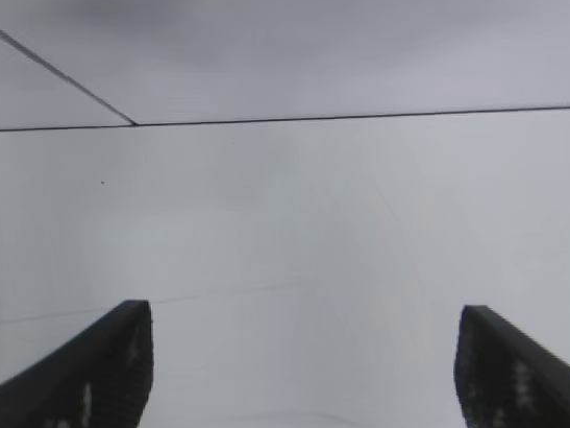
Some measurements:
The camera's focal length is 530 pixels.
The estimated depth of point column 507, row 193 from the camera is 12.2 in.
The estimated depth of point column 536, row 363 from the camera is 3.6 in.
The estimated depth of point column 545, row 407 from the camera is 3.3 in.
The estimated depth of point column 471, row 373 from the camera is 4.4 in.
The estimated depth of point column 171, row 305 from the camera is 12.5 in.
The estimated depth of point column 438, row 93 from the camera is 12.0 in.
